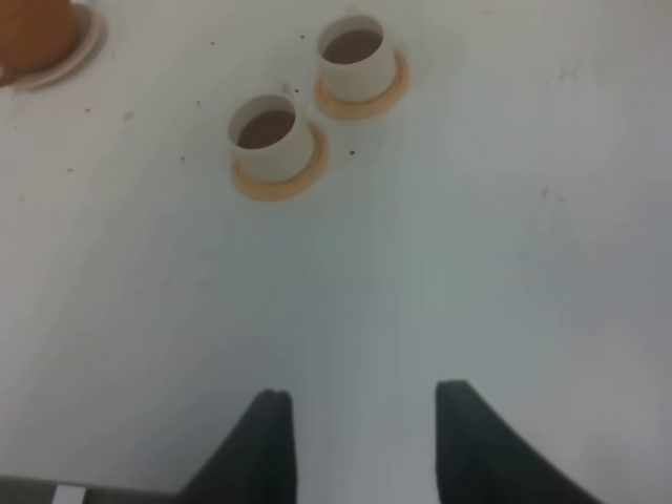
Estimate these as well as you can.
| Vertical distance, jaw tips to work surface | 22.8 cm |
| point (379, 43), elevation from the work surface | 3.1 cm |
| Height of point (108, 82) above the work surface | 0.0 cm |
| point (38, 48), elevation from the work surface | 3.2 cm |
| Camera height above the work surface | 34.2 cm |
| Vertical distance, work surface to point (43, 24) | 4.6 cm |
